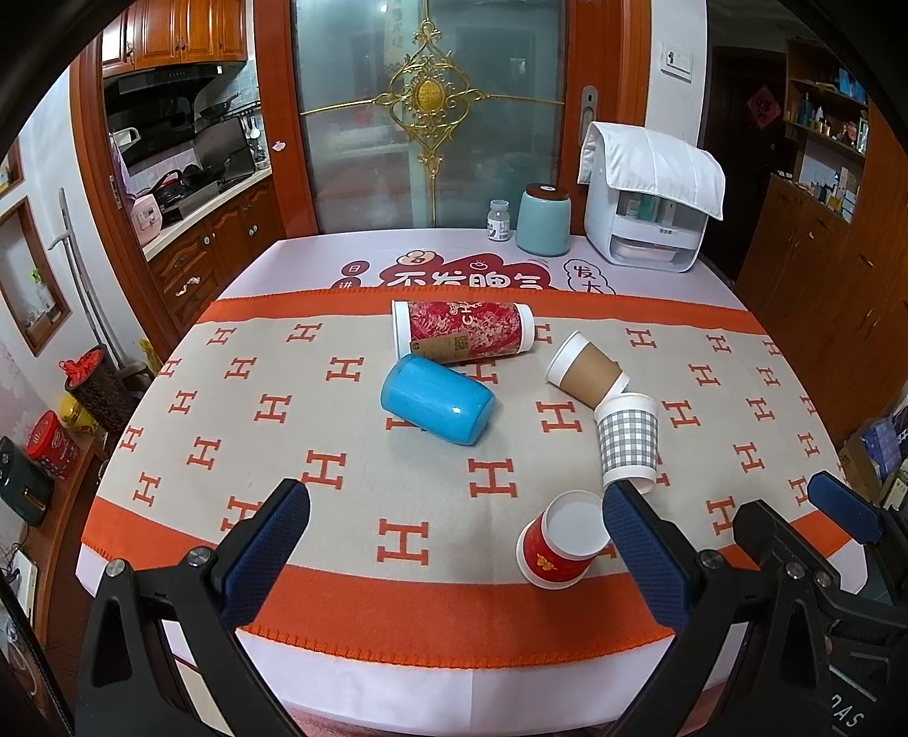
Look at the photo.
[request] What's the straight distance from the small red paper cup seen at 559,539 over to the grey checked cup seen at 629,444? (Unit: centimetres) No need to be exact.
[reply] About 13 centimetres
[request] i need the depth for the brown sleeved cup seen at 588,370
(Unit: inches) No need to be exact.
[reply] About 14 inches
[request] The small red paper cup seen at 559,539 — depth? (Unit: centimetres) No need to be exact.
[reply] About 22 centimetres
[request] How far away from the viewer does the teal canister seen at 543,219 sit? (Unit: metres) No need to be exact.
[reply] About 0.62 metres
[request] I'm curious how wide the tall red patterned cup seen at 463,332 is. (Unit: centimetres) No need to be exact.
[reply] About 7 centimetres
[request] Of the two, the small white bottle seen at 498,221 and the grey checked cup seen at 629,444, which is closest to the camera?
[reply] The grey checked cup
